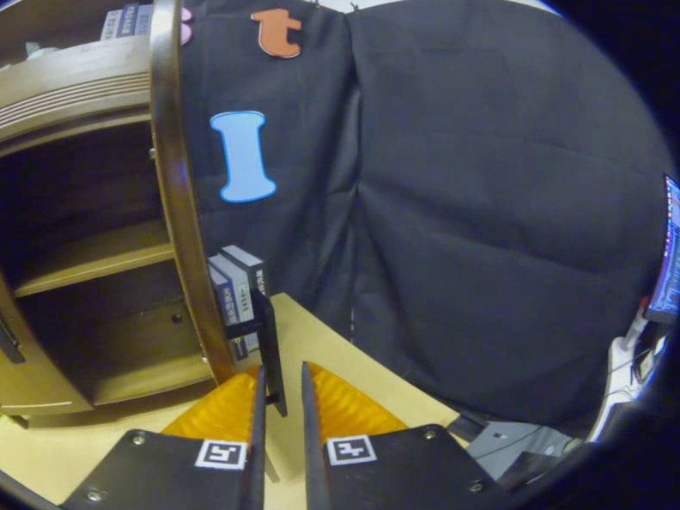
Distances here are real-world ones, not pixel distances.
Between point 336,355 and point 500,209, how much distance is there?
0.608 metres

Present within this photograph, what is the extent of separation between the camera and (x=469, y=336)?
2.599 ft

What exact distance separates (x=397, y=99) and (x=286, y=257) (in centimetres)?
74.5

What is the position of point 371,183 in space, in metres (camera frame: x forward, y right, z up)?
(0.963, 0.120, 0.287)

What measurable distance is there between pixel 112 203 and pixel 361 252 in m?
0.858

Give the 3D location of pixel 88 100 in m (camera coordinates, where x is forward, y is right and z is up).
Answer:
(0.177, -0.285, 0.219)

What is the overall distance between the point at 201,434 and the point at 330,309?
3.382 ft

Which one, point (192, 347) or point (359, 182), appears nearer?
point (192, 347)

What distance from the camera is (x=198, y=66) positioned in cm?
62.2

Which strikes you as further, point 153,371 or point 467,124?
point 467,124

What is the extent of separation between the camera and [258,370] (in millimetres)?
126

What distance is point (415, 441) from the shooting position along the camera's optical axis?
0.216 ft

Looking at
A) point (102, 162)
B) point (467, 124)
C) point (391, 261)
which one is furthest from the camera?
point (391, 261)

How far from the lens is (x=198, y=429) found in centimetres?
7.0

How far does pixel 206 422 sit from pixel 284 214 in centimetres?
85.7

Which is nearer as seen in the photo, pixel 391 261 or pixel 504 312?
pixel 504 312

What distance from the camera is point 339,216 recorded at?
101.2 centimetres

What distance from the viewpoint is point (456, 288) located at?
808 mm

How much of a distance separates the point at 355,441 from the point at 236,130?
2.817 ft

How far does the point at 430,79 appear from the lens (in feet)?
2.337

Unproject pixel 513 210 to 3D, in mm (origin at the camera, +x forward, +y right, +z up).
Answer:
(654, 491, 131)

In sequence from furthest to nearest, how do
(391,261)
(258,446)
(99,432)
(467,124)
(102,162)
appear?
(391,261)
(467,124)
(102,162)
(99,432)
(258,446)

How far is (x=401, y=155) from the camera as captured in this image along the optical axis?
0.857 meters
